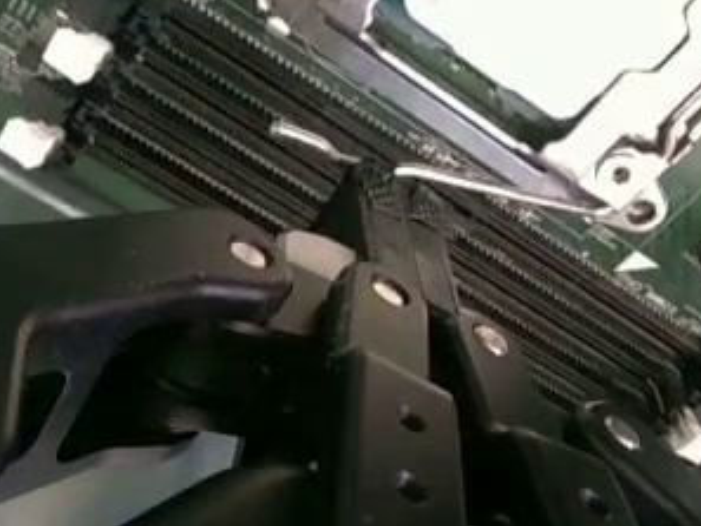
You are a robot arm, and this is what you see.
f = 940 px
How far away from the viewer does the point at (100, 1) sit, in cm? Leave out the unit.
15.0
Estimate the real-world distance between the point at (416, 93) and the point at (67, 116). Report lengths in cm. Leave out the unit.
6.3
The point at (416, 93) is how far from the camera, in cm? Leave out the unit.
17.4
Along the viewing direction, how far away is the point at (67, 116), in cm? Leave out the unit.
16.6
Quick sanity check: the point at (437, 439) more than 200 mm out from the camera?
no
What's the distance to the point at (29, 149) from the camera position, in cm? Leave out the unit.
16.6
